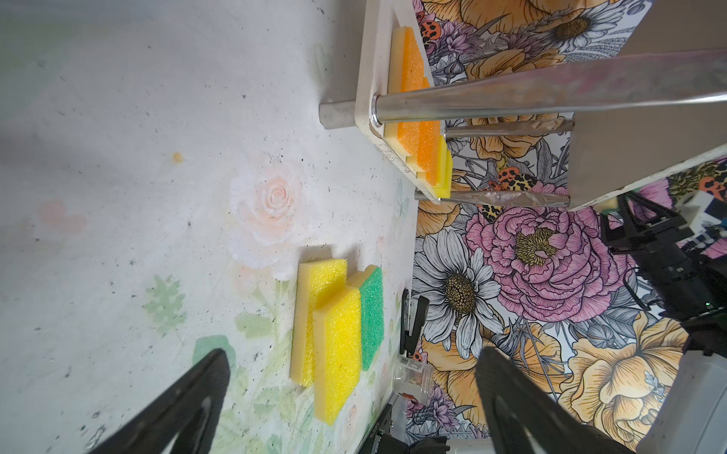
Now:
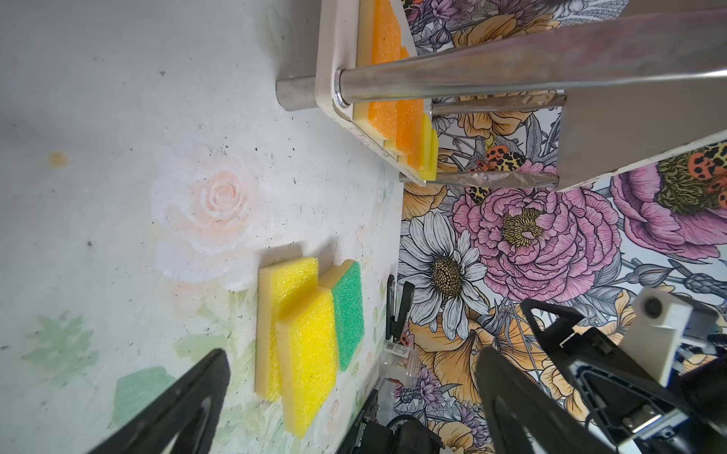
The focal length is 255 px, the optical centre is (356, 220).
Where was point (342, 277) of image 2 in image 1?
[367, 279]
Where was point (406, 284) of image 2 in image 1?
[420, 298]
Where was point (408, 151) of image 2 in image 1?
[427, 168]
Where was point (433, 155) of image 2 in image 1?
[448, 174]
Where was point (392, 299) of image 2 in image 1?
[406, 313]
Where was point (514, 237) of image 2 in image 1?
[527, 256]
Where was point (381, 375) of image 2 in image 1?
[395, 390]
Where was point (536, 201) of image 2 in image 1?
[549, 221]
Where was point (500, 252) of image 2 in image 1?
[513, 270]
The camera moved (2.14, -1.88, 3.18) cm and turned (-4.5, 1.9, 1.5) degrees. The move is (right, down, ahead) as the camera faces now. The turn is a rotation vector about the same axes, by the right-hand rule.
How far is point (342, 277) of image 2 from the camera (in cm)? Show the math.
In image 1: (367, 279)
Lens distortion: small
With the camera's turn undone = (367, 279) rotated by (4.5, -1.9, -1.5) degrees = (360, 258)
Parallax in y = 258 - 277 = -19 px
Pixels from centre = 258 - 220 = 38 px
Depth = (focal length * move down - pixels from centre * move ahead) / parallax = (255 * (-1.88) - 38 * 3.18) / (-19) = (-479.4 - 120.84) / (-19) = -600.24 / (-19) = 31.6 cm
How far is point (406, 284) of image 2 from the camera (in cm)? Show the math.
In image 1: (420, 298)
Lens distortion: small
With the camera's turn undone = (420, 298) rotated by (4.5, -1.9, -1.5) degrees = (412, 275)
Parallax in y = 275 - 284 = -9 px, too small to triangulate
Estimated depth: about 62.0 cm
